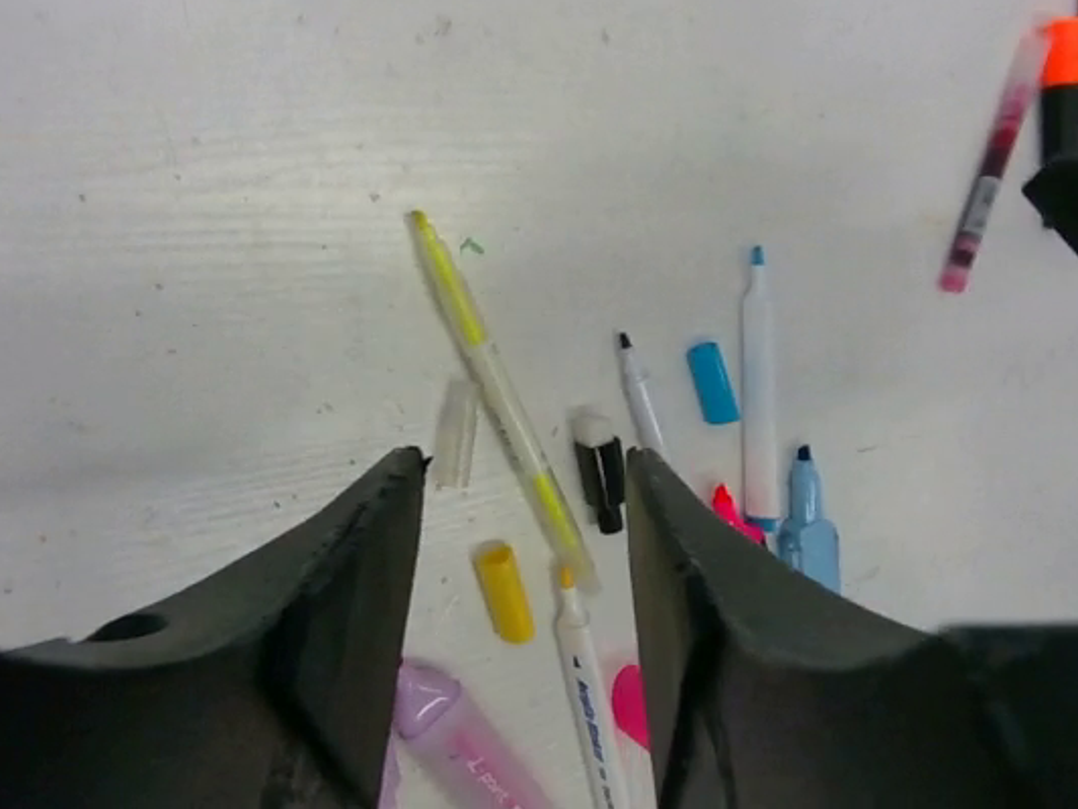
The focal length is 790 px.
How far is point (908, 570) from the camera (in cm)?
37.0
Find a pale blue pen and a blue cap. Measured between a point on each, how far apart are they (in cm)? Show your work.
Pale blue pen: pixel (805, 538), depth ≈ 32.0 cm
Blue cap: pixel (708, 365), depth ≈ 29.5 cm
Gap in the image plane ≈ 8.3 cm
Depth gap = 32.0 - 29.5 = 2.5 cm
Distance = sqrt(gap in the image plane^2 + depth gap^2) = sqrt(8.3^2 + 2.5^2) = 8.7 cm
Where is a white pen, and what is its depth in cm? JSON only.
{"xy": [586, 688], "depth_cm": 27.3}
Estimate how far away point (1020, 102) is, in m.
0.389
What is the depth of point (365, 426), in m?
0.238
